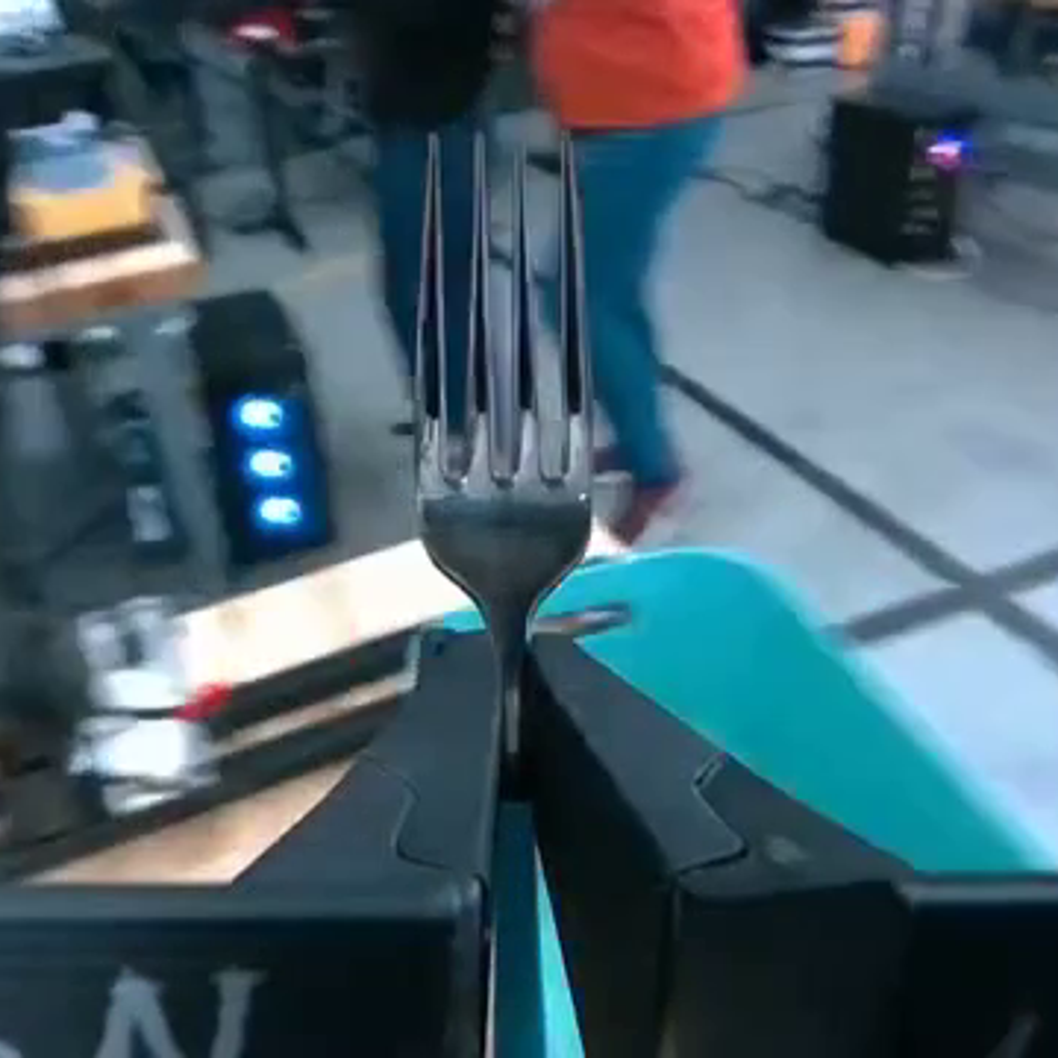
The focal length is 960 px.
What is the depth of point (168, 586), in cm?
179.0
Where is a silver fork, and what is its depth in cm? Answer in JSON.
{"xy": [506, 456], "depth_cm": 11.5}
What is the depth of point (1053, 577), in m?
1.899
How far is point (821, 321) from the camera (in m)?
2.973
